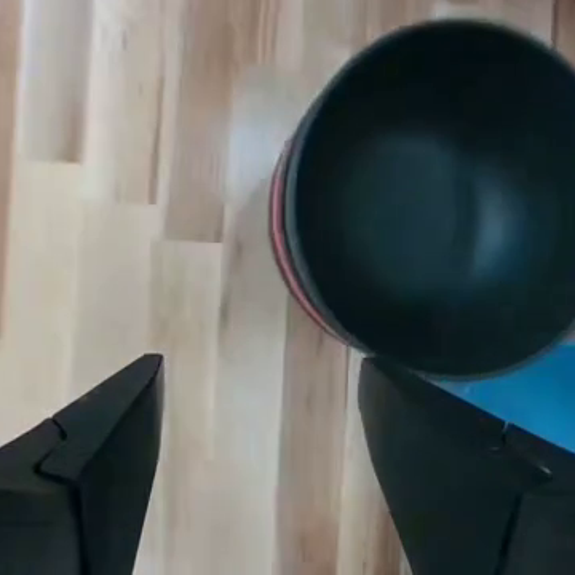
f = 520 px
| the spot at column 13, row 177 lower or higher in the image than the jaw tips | higher |
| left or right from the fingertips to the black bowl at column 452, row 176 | right |
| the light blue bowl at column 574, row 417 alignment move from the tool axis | right by 22.0 cm, down by 13.8 cm |
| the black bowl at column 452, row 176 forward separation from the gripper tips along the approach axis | 18.8 cm |
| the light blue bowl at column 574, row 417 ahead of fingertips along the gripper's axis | 19.4 cm |
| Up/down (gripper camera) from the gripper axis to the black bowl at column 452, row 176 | up |
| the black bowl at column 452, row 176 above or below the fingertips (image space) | above |
